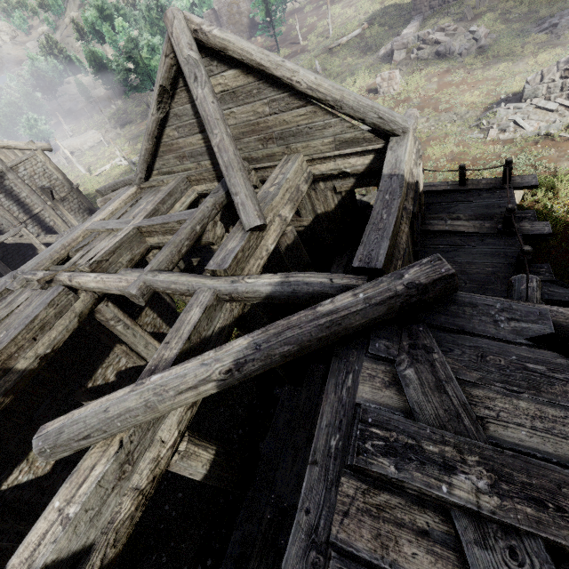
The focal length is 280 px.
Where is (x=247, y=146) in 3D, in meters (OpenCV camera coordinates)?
(-0.97, -3.64, 7.48)

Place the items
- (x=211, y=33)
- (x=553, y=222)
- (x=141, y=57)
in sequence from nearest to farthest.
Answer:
(x=211, y=33)
(x=553, y=222)
(x=141, y=57)

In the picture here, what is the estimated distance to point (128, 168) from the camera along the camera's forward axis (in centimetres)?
3331

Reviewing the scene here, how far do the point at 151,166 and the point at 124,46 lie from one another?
48.0 m

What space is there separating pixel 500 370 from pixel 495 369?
4cm

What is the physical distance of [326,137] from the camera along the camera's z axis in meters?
6.58

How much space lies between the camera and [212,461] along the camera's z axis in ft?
14.1

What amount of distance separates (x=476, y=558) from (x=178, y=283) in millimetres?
4673

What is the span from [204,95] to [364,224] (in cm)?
527

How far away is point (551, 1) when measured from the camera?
61.9ft

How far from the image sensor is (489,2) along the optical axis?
68.6 ft

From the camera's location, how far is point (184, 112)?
7.43 meters

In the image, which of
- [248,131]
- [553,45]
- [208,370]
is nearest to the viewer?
[208,370]

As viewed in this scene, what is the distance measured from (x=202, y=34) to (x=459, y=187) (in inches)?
322

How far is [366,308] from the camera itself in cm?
284

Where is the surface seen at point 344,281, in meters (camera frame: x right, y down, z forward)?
(0.75, -0.04, 3.55)

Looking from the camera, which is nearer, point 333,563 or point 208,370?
point 333,563

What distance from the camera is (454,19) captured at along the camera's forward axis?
68.3 feet

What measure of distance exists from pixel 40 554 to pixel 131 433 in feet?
3.64

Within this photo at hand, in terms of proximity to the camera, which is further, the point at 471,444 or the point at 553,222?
the point at 553,222

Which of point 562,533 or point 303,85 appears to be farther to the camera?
point 303,85

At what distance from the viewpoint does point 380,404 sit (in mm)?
2553

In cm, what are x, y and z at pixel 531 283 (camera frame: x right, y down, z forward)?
(278, -2, 321)
